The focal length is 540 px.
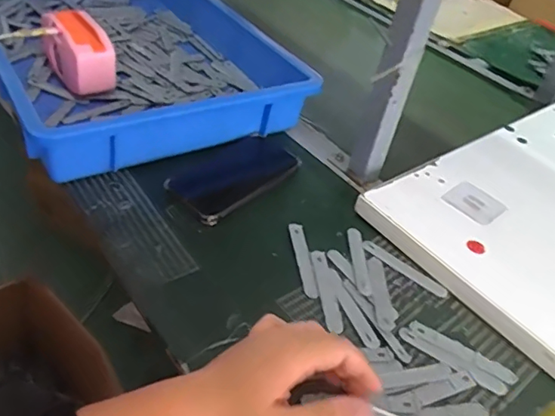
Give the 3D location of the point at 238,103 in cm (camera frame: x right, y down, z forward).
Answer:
(-4.8, -12.6, 64.4)

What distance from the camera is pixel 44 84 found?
2.442ft

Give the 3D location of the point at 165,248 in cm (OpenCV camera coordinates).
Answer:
(-11.5, 4.2, 54.8)

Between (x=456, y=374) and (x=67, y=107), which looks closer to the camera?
(x=456, y=374)

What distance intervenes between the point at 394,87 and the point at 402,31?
0.062m

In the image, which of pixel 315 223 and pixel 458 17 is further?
pixel 458 17

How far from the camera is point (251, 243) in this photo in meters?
0.568

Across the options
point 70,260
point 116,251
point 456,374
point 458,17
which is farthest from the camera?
point 70,260

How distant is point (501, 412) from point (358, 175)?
11.67 inches

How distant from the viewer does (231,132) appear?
67.6cm

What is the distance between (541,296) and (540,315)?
22 millimetres

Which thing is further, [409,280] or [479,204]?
[479,204]

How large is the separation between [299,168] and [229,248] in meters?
0.171

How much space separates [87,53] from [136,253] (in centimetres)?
30.2

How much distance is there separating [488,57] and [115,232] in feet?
2.753

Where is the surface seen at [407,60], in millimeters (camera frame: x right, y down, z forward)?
(136, -156, 575)

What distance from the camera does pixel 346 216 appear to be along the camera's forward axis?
62.9 cm

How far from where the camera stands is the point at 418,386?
47.7cm

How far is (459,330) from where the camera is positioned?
1.767 feet

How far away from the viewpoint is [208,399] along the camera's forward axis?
378 mm

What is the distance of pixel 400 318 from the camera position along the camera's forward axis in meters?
0.527

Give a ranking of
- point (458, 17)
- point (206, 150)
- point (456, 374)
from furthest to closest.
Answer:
point (458, 17)
point (206, 150)
point (456, 374)

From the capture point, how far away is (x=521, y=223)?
64.2cm
